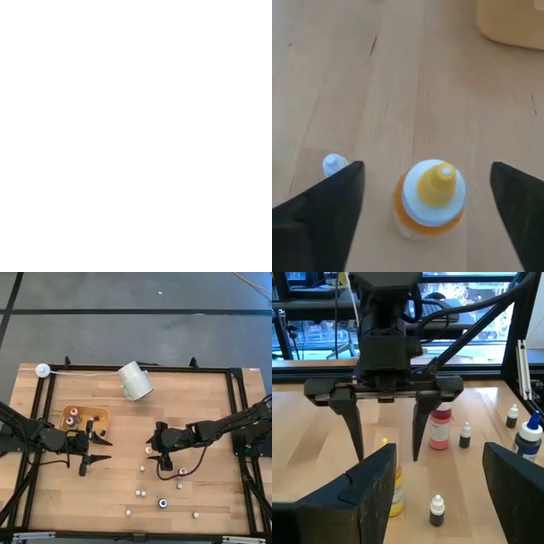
Q1. Tell me: the orange bottle near [427, 198] or the spot at [324, 206], which is nearer the camera? Answer in a sentence.
A1. The closer one is the spot at [324, 206].

Q2. Does the gap between the lens and the spot at [515, 188] exceed 4 cm?
A2. Yes.

Q3. depth from camera for the spot at [318, 118]
(in cm) Tell me briefly.
A3. Close to 21.4 cm.

Q4. Let me know the depth of the spot at [524, 223]. (in cm) Tell me briefly.
A4. Roughly 8.1 cm from the viewpoint.

Q5. What is the distance between the spot at [318, 118] and the spot at [324, 206], measured point to point? (in cm) Answer in a sentence.
A5. My estimate is 16.0 cm.

Q6. How far is the spot at [455, 141] from where the picture was taken? (in cm) Tell me briefly.
A6. Around 21.1 cm.

Q7. I want to know how far the spot at [297, 183] is from the camera. (in cm) Tell me briefly.
A7. 18.7 cm, roughly.

